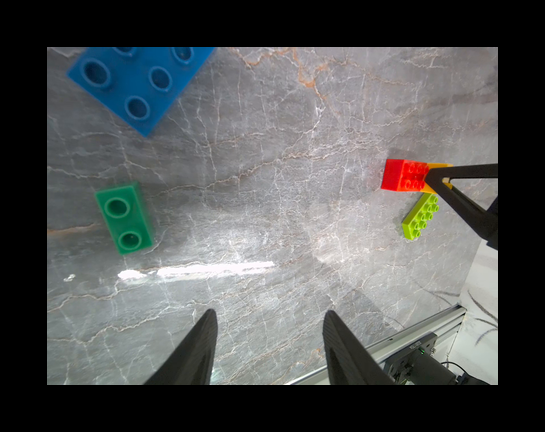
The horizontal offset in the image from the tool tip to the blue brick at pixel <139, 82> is 56mm to the left.
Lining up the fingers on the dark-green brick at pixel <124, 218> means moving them 70mm to the left and 45mm up.
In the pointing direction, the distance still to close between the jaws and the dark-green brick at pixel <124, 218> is 19mm.
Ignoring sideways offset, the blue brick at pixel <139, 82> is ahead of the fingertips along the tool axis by 36mm.
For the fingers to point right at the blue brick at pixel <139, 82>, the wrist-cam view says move up.
